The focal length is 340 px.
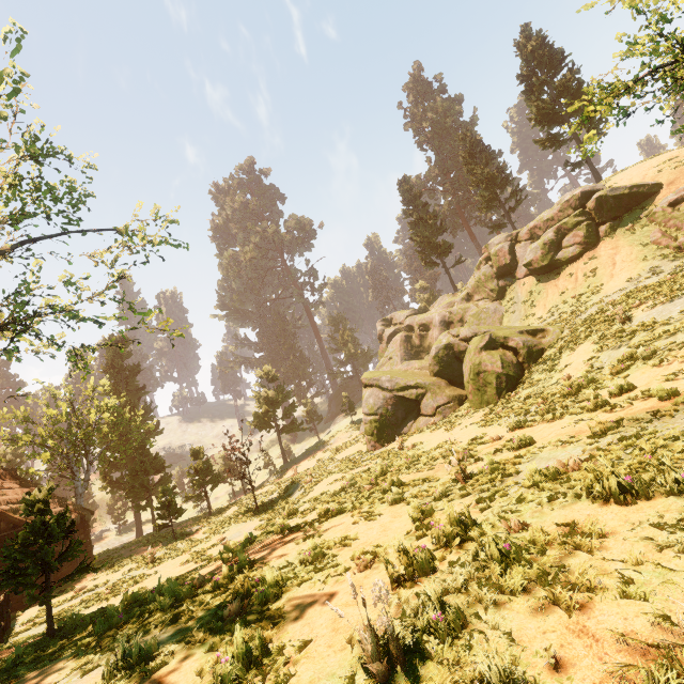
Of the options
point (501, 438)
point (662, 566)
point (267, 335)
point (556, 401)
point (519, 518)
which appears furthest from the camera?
point (267, 335)

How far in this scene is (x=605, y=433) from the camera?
23.4 ft

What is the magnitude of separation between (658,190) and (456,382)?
16137 millimetres

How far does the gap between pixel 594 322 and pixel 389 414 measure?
11971 mm

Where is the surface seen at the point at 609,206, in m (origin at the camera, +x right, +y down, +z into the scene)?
(16.38, -8.27, 20.92)

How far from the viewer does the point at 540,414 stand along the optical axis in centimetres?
1112

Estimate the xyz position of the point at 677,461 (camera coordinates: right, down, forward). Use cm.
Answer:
(475, 169, 485)

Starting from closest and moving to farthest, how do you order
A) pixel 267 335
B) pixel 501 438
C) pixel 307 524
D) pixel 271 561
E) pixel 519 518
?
pixel 519 518
pixel 271 561
pixel 307 524
pixel 501 438
pixel 267 335

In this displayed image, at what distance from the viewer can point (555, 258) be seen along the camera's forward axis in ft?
76.9

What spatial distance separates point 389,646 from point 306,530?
6.57 m

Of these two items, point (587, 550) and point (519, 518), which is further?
point (519, 518)

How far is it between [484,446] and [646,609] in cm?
863

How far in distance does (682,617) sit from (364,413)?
2023 cm

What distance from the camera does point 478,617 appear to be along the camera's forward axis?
10.9 feet

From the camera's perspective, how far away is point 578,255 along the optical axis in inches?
880

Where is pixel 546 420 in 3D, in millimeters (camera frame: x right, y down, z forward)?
(6223, 2388, 10398)

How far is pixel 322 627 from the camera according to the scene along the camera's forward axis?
425cm

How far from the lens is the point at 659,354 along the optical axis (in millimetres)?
10203

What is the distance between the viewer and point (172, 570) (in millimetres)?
14773

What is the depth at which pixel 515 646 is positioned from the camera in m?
2.79

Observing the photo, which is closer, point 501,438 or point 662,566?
point 662,566

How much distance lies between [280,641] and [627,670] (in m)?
3.66
